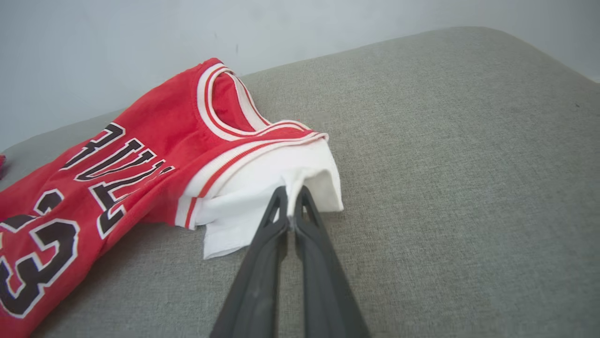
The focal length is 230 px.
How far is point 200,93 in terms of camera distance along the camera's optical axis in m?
0.240

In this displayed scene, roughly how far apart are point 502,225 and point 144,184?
25.5cm

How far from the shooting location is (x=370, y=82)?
0.262 metres

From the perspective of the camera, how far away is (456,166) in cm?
16.5

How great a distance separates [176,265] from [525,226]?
0.740 feet

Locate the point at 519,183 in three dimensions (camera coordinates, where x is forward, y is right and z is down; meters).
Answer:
(0.148, 0.143, -0.002)

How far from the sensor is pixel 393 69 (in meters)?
0.276

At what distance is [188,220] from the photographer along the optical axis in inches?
6.82

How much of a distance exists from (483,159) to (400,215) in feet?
0.258

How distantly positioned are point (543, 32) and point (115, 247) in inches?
30.19

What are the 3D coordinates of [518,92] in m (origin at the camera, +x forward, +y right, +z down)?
(0.207, 0.200, -0.087)

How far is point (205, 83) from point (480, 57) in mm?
313

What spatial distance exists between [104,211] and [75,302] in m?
0.071

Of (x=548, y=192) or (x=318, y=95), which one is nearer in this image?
(x=548, y=192)

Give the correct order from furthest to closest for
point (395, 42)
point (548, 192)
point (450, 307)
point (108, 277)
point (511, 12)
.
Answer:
point (511, 12), point (395, 42), point (108, 277), point (548, 192), point (450, 307)

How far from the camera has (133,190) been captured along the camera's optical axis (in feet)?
0.594

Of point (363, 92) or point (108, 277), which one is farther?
point (363, 92)

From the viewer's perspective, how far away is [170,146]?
218mm

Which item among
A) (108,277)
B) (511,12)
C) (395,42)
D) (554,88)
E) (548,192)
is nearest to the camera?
(548,192)

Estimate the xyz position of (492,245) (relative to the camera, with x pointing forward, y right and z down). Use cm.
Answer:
(12.9, 10.9, 3.4)

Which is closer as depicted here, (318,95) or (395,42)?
(318,95)

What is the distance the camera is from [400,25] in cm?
43.9

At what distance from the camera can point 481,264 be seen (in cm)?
12.5
